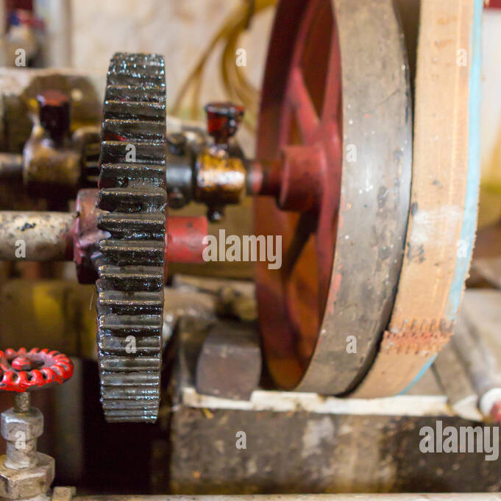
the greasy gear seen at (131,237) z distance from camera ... 65 cm
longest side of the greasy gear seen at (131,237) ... 27 cm
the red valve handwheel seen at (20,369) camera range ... 66 cm
